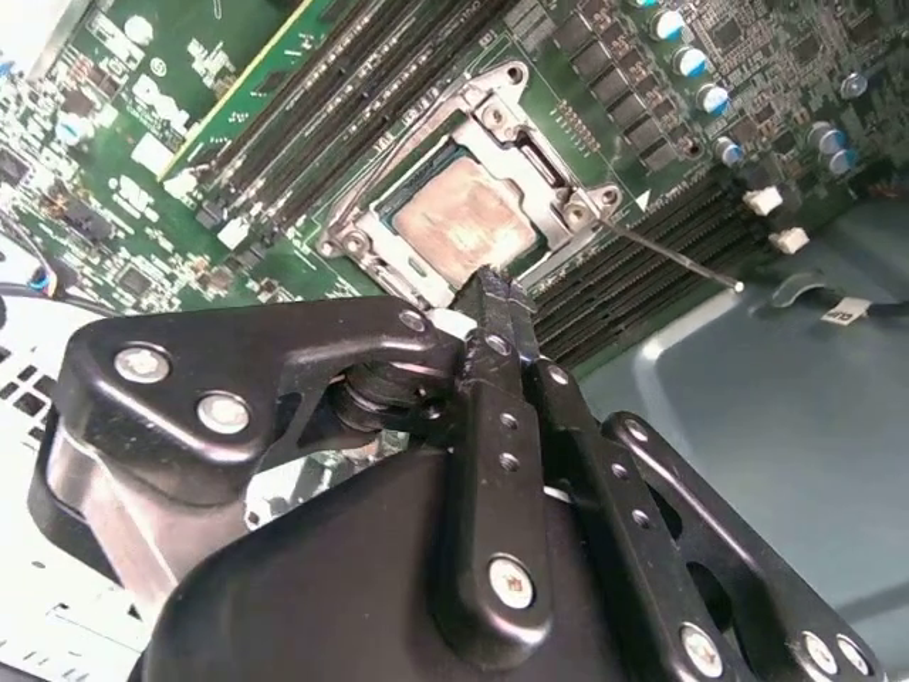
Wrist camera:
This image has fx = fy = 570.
the cpu broader than 20mm
[A] Yes
[B] No

A

Measure the straight-line distance from the cpu at pixel (462, 229) to the free lever at pixel (668, 255).
[A] 17mm
[B] 8mm
[C] 37mm
[D] 80mm

D

